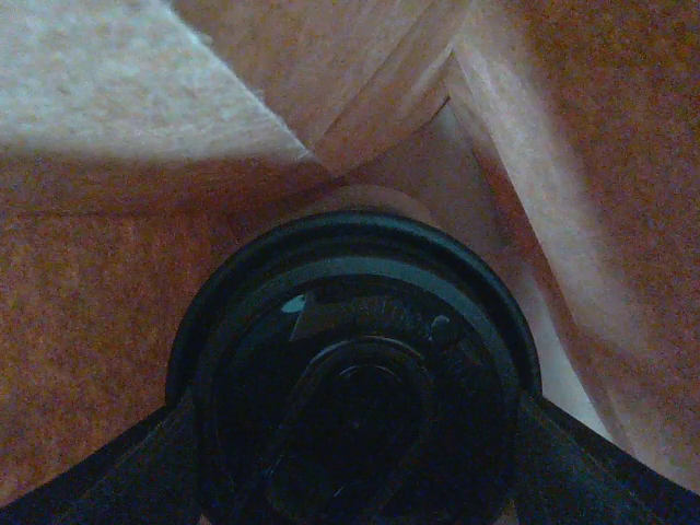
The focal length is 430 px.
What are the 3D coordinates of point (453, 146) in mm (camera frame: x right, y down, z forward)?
(51, -56, 204)

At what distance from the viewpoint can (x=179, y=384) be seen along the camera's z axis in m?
0.096

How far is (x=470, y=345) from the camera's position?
8.7cm

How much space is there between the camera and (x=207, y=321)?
9.7 centimetres

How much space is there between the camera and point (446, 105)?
0.664 feet

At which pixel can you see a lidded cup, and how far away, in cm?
[350, 350], 8.7 cm

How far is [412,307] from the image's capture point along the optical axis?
0.086m

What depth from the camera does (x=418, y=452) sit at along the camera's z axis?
0.292 ft

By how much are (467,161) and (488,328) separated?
137 millimetres

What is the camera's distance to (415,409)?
89 millimetres

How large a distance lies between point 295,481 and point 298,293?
0.127ft

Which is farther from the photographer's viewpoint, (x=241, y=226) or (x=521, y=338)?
(x=241, y=226)

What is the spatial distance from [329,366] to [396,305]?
0.018 meters

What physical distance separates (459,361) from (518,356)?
0.019m

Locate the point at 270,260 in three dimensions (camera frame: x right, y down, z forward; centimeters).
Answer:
(-1.6, -0.1, 9.4)

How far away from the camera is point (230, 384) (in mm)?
88

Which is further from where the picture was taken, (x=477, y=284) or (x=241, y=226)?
(x=241, y=226)

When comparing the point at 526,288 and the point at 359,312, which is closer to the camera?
the point at 359,312
